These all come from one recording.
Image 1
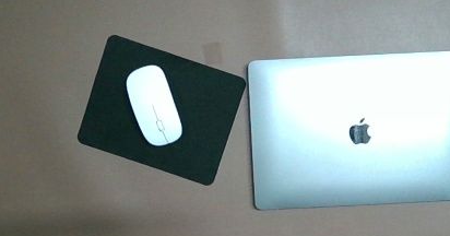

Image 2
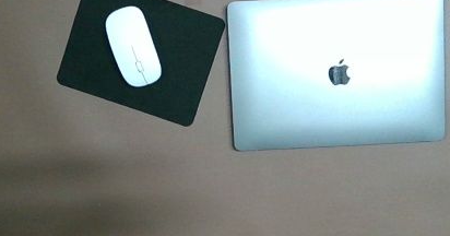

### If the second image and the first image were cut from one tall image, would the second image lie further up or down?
down

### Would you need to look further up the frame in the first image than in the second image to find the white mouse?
no

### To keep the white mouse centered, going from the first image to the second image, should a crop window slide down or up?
up

